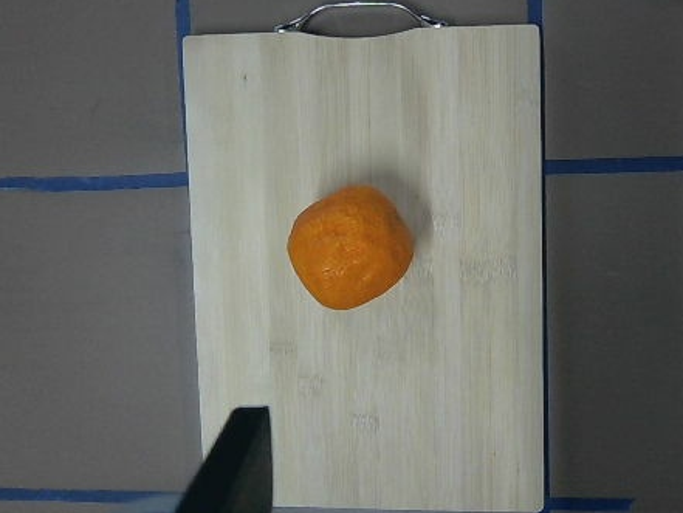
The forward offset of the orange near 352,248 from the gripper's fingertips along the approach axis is 0.26 m.
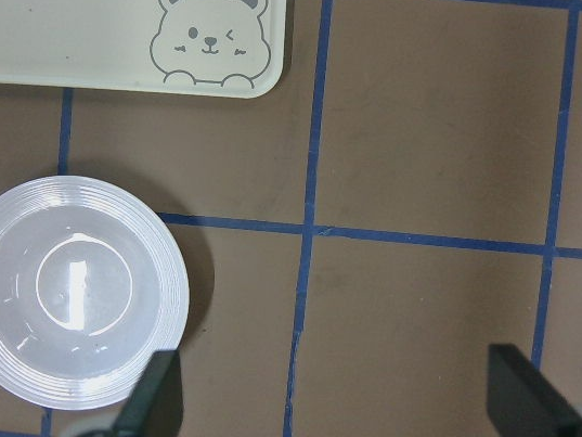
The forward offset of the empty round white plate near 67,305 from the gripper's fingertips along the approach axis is 0.33 m.
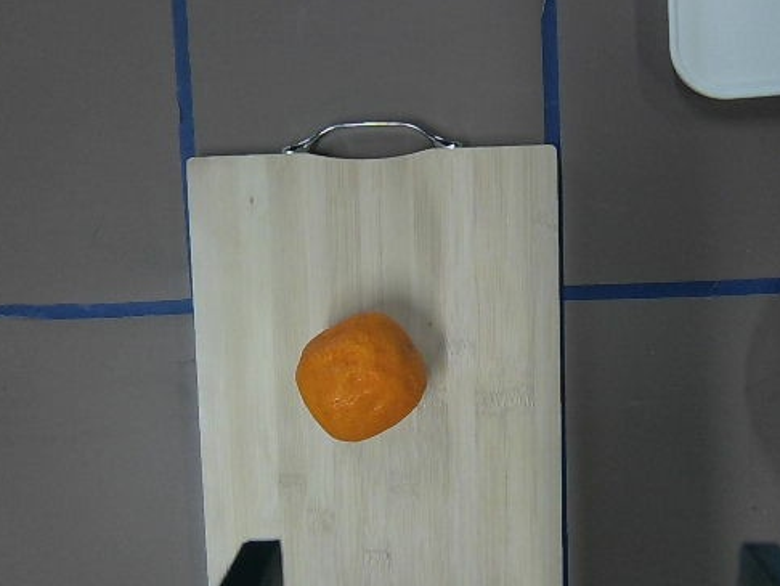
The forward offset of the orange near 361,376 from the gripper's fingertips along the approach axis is 0.26 m.
